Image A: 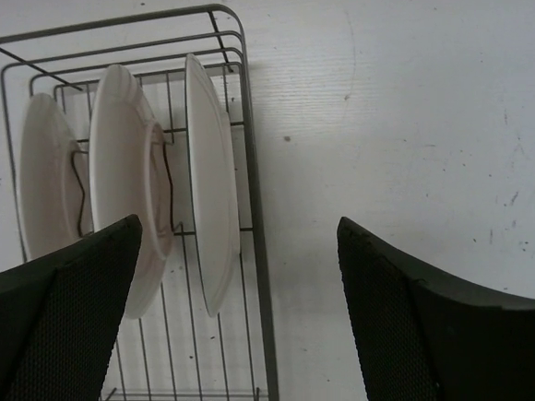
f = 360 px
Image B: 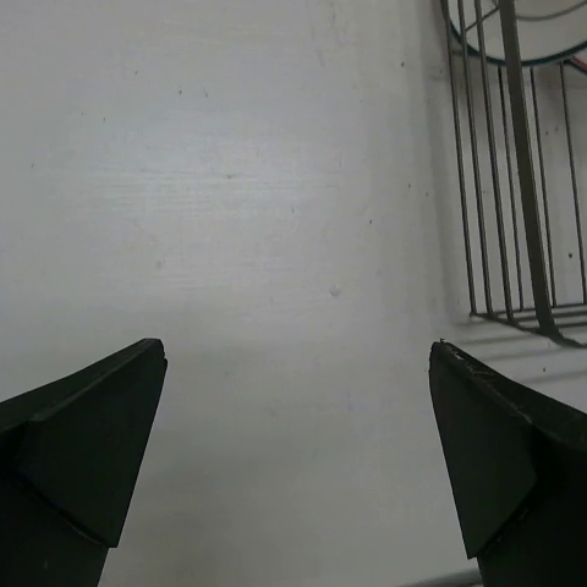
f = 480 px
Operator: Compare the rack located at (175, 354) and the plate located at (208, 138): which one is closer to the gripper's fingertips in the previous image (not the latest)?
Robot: plate
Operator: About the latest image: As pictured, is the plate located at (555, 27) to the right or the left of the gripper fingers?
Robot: right
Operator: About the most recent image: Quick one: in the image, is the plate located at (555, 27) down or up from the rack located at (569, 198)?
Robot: up
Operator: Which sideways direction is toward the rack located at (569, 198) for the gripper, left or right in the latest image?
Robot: right
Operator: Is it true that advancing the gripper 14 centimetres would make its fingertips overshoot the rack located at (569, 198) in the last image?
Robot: no
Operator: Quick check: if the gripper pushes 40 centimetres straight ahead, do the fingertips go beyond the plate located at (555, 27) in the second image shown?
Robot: yes
